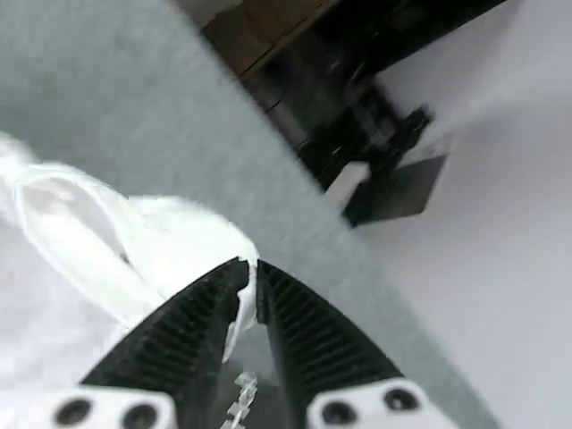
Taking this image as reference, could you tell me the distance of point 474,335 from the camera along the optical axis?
2.349 ft

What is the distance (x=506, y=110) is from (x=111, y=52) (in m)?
1.188

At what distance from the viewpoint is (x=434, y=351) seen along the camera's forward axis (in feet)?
1.594

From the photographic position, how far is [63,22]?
320 millimetres

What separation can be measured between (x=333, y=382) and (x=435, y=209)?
3.498 feet

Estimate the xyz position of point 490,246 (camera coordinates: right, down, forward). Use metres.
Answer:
(0.438, 0.077, 0.851)

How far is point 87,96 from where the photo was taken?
318 mm

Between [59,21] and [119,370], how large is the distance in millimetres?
328

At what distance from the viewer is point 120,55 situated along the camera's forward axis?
34.2 cm

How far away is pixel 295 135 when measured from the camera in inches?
52.90

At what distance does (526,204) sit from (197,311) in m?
0.943

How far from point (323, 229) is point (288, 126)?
0.954 meters

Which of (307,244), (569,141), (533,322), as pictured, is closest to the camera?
(307,244)

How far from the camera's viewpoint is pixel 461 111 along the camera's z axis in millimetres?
1366

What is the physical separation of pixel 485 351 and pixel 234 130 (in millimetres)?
575

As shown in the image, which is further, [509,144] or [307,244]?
[509,144]

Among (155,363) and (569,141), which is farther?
(569,141)

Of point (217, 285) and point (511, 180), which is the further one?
point (511, 180)

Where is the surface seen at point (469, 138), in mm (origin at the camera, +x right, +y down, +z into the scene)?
(568, -214, 1224)

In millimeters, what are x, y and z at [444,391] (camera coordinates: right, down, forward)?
(194, 215, 480)

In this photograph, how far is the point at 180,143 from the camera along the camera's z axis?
35.5cm

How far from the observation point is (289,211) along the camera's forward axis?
1.334 feet

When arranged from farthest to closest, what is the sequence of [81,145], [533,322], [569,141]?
[569,141] > [533,322] > [81,145]
